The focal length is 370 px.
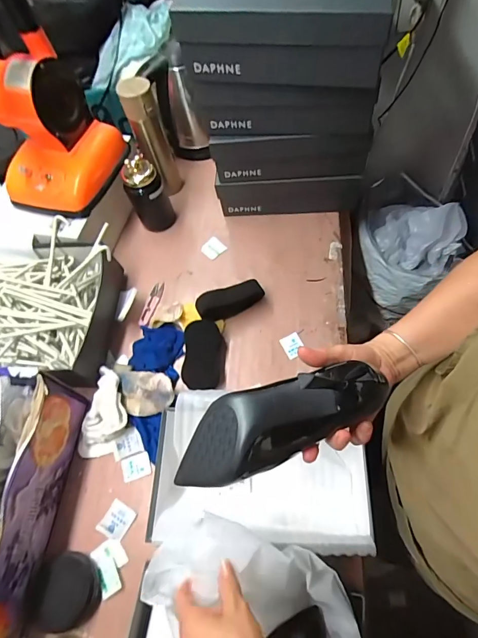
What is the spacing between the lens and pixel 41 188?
73.4cm

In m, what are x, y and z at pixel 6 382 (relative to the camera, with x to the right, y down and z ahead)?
(-0.337, 0.095, 0.573)

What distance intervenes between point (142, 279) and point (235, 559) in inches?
21.88

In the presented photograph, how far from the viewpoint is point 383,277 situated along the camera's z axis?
0.85 metres

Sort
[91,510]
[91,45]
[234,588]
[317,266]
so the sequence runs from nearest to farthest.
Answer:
[234,588] → [91,510] → [317,266] → [91,45]

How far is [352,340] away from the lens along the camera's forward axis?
980 mm

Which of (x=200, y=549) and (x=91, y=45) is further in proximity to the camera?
(x=91, y=45)

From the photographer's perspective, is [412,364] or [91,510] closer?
[412,364]

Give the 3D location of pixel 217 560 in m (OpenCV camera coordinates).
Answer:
(-0.021, 0.258, 0.390)

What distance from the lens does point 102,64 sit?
2.818 ft

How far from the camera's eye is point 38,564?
56.6 cm

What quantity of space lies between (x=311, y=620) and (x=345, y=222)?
71.8 centimetres

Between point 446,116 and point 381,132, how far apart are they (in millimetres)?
159

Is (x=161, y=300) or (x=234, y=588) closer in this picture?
(x=234, y=588)

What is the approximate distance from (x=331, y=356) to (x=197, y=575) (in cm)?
27.4

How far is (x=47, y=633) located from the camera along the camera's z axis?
0.52m

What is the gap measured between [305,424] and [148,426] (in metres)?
0.37

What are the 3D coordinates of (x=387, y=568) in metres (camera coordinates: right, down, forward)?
(0.427, 0.713, 1.001)

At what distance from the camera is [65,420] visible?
0.62 metres

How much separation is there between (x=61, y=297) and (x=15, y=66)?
376 millimetres

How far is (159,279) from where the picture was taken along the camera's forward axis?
0.79 meters

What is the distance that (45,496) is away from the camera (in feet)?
1.90

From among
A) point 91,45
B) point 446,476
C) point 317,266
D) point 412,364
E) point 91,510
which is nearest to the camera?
point 446,476
